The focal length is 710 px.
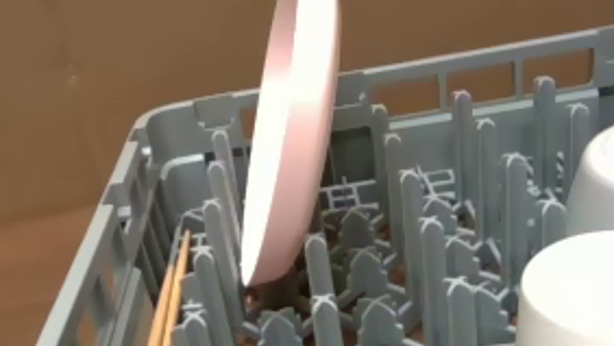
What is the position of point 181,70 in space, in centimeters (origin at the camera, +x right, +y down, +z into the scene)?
(-10.5, -8.5, 58.8)

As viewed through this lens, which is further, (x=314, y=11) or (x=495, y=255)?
(x=495, y=255)

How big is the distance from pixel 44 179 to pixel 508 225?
0.406m

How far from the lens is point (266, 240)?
329 millimetres

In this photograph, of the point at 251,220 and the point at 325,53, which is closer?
the point at 325,53

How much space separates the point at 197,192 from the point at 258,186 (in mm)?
83

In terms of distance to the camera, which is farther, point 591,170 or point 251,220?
point 251,220

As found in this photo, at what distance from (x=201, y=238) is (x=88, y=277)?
0.193 metres

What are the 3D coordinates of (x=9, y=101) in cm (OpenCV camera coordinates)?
(-25.5, -6.3, 58.3)

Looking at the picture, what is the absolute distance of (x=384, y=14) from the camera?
58.6 cm

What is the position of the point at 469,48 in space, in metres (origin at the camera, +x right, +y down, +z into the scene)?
(0.129, -0.100, 0.603)

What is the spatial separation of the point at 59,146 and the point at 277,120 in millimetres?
241

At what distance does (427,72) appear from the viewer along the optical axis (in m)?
0.512

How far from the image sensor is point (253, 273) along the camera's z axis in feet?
1.124

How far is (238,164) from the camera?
1.713ft

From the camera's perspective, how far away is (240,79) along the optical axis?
59.7 centimetres

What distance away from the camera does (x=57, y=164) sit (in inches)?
24.02

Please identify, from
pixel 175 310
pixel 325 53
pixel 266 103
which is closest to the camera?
pixel 325 53

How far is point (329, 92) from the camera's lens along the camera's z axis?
0.309 meters

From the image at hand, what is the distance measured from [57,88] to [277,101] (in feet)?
0.739

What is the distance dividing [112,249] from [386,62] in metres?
0.315

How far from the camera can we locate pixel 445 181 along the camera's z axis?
0.526 metres

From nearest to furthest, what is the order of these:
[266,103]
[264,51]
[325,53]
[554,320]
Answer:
[554,320] < [325,53] < [266,103] < [264,51]
